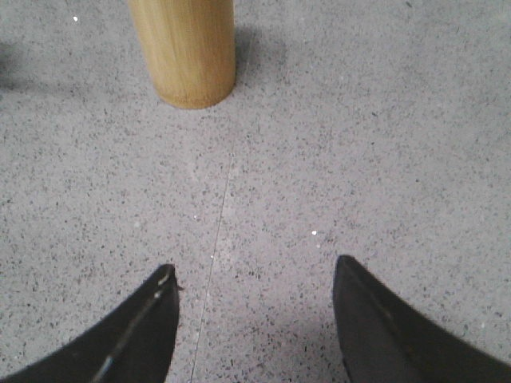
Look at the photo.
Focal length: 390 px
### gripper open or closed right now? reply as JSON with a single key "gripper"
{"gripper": "open"}

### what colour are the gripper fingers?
They're black or very dark grey.

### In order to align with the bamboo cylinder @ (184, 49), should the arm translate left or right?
Confirmed: left.

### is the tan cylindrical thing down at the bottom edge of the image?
No, it's at the top edge, left of centre.

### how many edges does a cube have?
12 edges

